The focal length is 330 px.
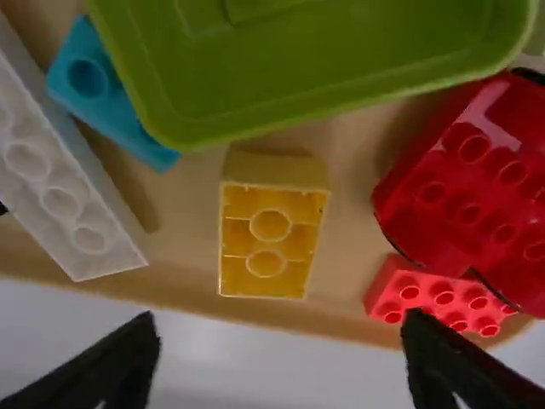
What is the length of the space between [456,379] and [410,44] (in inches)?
2.49

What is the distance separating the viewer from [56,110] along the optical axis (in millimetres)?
92

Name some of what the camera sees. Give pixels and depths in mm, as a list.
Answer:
- yellow block (267,242): 108 mm

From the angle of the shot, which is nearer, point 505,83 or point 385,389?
point 505,83

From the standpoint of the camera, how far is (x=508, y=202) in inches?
4.08

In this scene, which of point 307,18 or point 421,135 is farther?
point 421,135

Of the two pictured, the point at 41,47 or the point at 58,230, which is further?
the point at 58,230

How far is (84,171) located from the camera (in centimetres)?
9.9

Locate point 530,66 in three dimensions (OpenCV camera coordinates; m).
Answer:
(0.070, -0.039, 0.092)

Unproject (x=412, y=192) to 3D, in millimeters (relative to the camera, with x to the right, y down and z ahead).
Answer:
(41, -5, 102)

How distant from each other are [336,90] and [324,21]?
0.75 inches

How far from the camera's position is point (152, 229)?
128 millimetres

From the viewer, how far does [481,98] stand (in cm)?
8.7

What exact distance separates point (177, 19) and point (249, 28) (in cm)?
1.5

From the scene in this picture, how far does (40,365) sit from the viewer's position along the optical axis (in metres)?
0.184

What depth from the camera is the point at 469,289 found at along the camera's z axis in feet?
0.458

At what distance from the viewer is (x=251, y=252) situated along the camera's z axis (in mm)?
109

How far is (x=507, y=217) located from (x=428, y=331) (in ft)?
0.185
